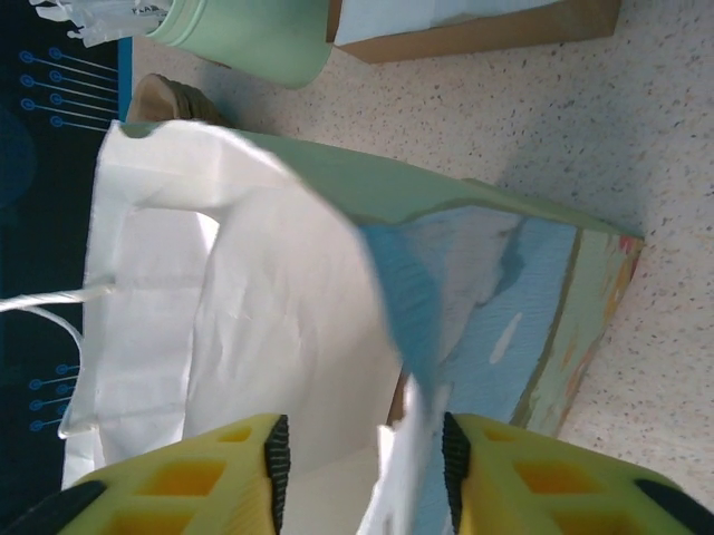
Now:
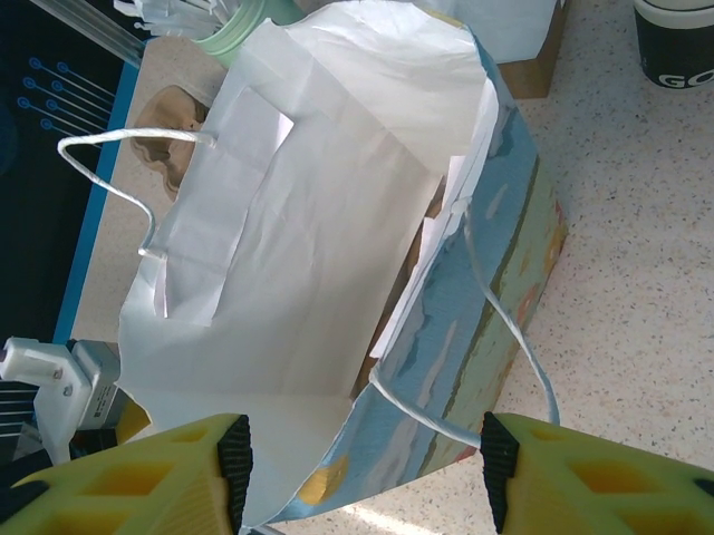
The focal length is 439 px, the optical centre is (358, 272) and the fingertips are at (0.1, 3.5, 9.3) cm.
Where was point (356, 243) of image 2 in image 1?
[356, 298]
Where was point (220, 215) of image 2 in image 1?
[155, 352]
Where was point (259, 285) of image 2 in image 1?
[235, 395]
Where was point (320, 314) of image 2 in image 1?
[325, 386]
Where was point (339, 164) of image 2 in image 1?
[309, 228]
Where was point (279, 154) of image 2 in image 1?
[215, 255]
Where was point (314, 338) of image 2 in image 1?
[322, 411]
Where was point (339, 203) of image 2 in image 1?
[321, 269]
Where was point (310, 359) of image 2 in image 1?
[323, 432]
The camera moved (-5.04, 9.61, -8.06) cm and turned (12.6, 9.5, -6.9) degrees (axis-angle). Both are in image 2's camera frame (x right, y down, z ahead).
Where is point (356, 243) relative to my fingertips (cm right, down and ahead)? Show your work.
In image 1: (356, 298)
Lens distortion: small
Corrected for the turn = (356, 298) rotated by (-12.6, -9.5, 6.9) degrees = (271, 394)
Shift in y = 394 - 243 = 151 px
Pixels from centre = 394 - 272 = 122 px
Depth = (focal length * move down - pixels from centre * move ahead) / shift = (439 * 9.61 - 122 * (-8.06)) / 151 = (4218.79 - (-983.32)) / 151 = 5202.11 / 151 = 34.5 cm
Right of the camera = (x - centre x) * depth / focal length = (356 - 358) * 34.5 / 439 = -0.2 cm
Down from the camera = (y - centre y) * depth / focal length = (243 - 272) * 34.5 / 439 = -2.3 cm
From the fingertips = (right, down, depth) - fingertips = (-0.2, -2.3, 34.5) - (0.1, 3.5, 9.3) = (-0.3, -5.8, 25.2) cm
Between the fingers? no
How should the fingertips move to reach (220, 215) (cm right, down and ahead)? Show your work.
In image 1: (155, 352)
Lens distortion: small
Corrected for the turn = (155, 352) rotated by (-12.6, -9.5, 6.9) degrees = (24, 437)
Shift in y = 437 - 215 = 222 px
Pixels from centre = 437 - 272 = 165 px
Depth = (focal length * move down - pixels from centre * move ahead) / shift = (439 * 9.61 - 165 * (-8.06)) / 222 = (4218.79 - (-1329.9)) / 222 = 5548.69 / 222 = 25.0 cm
Right of the camera = (x - centre x) * depth / focal length = (220 - 358) * 25.0 / 439 = -7.9 cm
Down from the camera = (y - centre y) * depth / focal length = (215 - 272) * 25.0 / 439 = -3.2 cm
From the fingertips = (right, down, depth) - fingertips = (-7.9, -3.2, 25.0) - (0.1, 3.5, 9.3) = (-8.0, -6.7, 15.7) cm
Between the fingers? no
